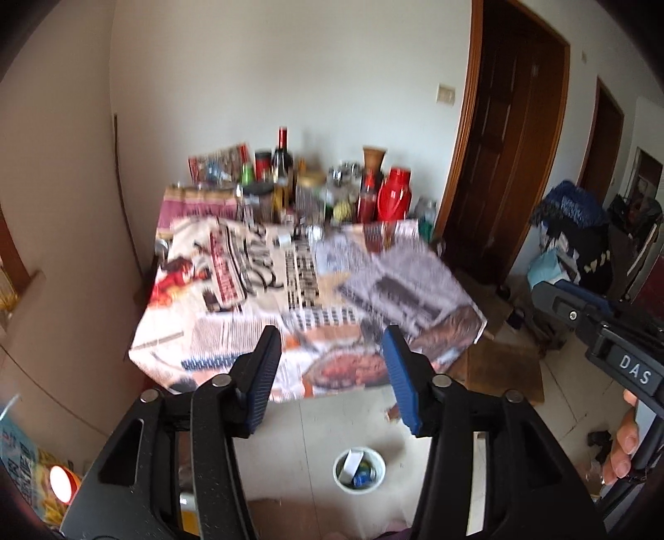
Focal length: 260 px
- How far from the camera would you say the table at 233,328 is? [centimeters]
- The depth is 46.8 centimeters.
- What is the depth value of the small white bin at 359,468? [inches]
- Maybe 28.8 inches.
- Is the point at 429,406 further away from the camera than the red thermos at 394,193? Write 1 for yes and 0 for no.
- 0
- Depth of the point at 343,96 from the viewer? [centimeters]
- Somewhere near 82.9 centimeters.
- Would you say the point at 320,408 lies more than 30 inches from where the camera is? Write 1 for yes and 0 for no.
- 1
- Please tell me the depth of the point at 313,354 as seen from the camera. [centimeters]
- Looks like 44.2 centimeters.
